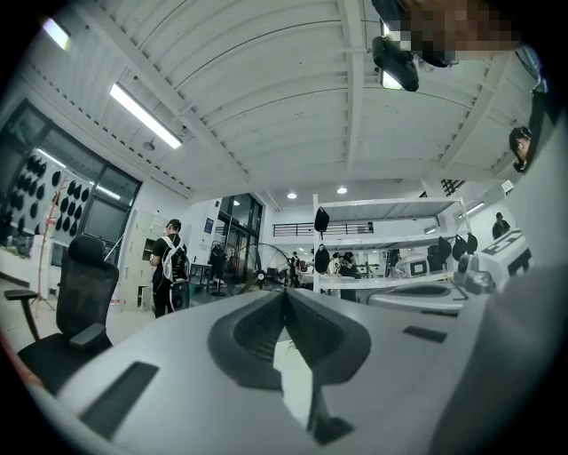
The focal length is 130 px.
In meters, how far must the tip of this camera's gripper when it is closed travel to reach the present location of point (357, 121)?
1.835

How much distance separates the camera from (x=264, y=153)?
80.64 inches

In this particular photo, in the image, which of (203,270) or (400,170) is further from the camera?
(203,270)

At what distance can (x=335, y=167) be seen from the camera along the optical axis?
2.132 m

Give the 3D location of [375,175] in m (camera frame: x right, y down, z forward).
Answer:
(1.583, -0.836, 1.951)

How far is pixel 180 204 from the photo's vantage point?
9.519 ft

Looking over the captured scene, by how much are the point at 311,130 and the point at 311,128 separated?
0.086ft

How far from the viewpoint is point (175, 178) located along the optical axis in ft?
8.594

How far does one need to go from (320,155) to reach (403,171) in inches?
60.17

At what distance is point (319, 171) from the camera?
221.3 centimetres

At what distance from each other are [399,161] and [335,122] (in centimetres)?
141.9

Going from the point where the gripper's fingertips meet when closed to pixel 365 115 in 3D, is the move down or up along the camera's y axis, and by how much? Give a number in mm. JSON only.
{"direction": "up", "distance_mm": 1424}

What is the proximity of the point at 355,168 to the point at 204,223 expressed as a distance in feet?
13.232

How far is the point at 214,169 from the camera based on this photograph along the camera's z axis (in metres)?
2.408

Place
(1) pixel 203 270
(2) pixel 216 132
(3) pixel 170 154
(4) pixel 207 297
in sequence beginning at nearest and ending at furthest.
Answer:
(2) pixel 216 132 < (3) pixel 170 154 < (4) pixel 207 297 < (1) pixel 203 270

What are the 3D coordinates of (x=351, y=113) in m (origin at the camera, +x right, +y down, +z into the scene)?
(0.768, -1.259, 1.162)

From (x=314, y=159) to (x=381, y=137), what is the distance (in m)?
1.101

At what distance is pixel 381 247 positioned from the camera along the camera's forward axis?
5.119 feet

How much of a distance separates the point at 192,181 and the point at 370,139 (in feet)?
12.104

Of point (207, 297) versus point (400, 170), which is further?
point (207, 297)

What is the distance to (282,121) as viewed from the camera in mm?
1486

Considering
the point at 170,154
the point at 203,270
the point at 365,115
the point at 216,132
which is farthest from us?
the point at 203,270

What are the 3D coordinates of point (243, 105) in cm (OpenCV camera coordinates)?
(-47.5, -143.3, 126.0)

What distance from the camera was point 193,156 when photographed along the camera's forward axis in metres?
2.041

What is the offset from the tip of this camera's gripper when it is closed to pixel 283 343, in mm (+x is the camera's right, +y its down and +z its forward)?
(-6, 585, 468)

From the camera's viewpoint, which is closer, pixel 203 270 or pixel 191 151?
pixel 191 151

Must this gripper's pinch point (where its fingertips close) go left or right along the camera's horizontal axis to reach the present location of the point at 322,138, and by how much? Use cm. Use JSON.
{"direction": "right", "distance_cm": 55.7}
